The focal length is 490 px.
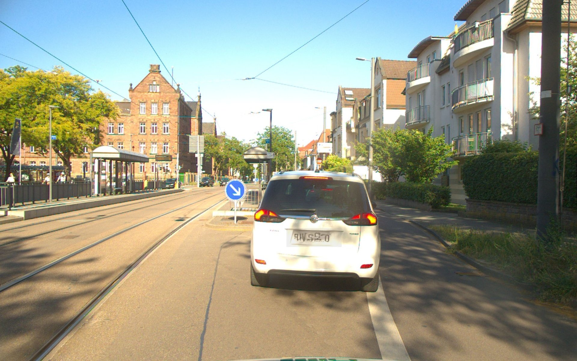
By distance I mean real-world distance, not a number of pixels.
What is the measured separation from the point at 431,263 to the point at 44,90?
51.7 m

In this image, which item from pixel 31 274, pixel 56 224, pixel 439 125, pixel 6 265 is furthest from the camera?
pixel 439 125

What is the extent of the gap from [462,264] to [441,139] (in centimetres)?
2054

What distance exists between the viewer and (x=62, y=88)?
57841mm

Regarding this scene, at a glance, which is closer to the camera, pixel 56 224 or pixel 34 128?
pixel 56 224

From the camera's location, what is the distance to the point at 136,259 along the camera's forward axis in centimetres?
911

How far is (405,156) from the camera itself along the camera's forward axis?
30195 mm

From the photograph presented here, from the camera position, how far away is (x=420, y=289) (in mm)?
7112

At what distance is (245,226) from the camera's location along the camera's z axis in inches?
571

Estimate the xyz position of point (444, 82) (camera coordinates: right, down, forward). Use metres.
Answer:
(10.58, -6.31, 33.82)

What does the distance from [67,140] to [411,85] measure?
3590 centimetres

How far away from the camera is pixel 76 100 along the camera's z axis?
53.3 metres

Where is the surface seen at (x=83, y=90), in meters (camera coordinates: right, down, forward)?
(-24.08, -9.54, 55.71)

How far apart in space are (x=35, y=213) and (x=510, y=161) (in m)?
16.8

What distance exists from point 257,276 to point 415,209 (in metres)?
19.2

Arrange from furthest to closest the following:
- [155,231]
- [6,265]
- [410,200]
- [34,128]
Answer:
[34,128] → [410,200] → [155,231] → [6,265]

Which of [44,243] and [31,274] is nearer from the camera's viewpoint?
[31,274]

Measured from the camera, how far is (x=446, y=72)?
33.6m

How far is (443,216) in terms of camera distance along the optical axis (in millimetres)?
20239

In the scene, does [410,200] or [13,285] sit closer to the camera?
[13,285]

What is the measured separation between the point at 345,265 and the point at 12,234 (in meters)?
11.0

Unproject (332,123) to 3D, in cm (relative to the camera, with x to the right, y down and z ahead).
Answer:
(615, -813, 7629)

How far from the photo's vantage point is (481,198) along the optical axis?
59.5ft
